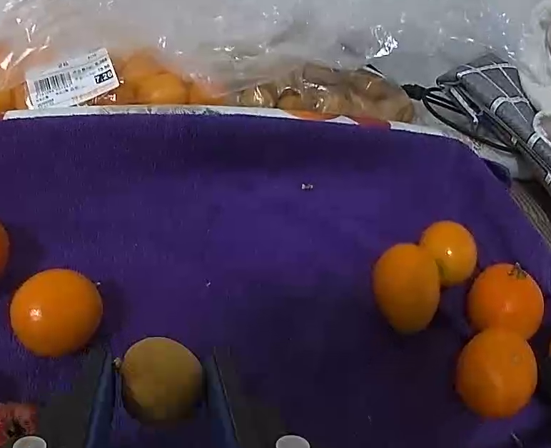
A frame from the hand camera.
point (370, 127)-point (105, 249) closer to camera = point (105, 249)
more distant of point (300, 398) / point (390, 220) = point (390, 220)
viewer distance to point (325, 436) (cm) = 14.4
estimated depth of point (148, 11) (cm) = 26.3
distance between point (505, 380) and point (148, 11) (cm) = 29.1
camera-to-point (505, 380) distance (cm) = 15.3
